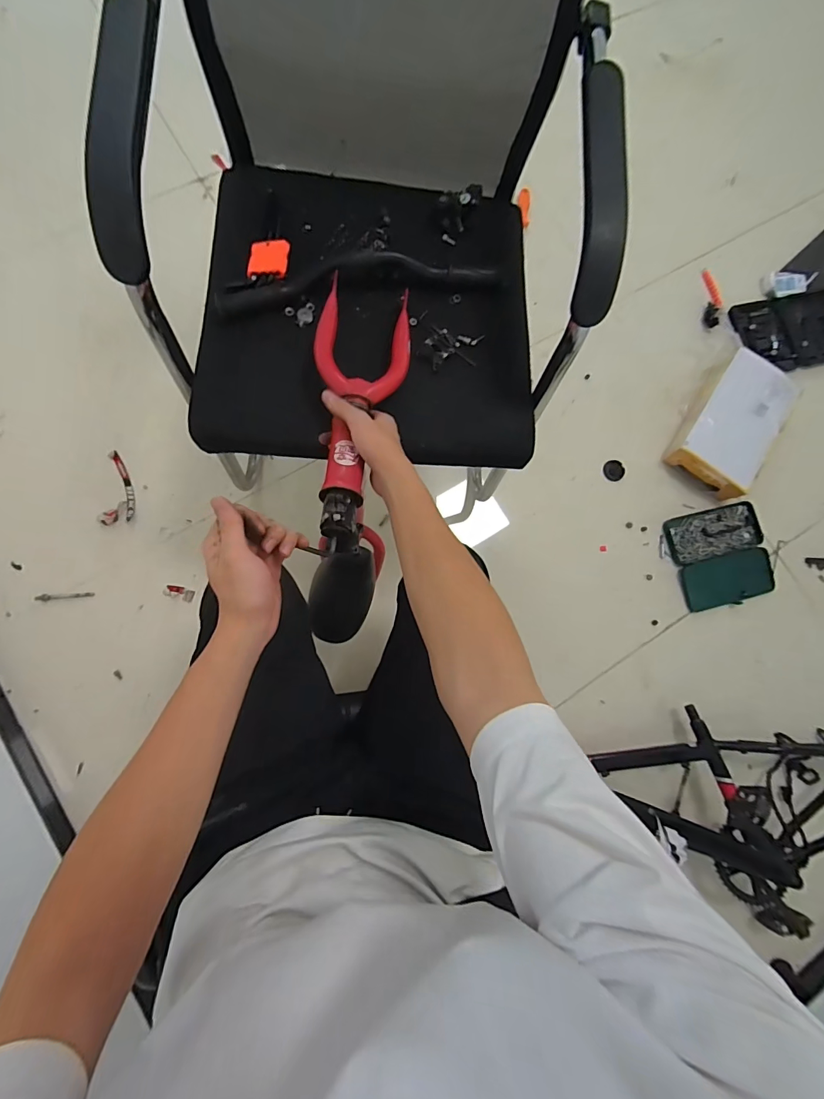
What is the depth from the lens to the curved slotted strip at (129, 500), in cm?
98.5
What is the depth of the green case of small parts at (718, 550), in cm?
113.2
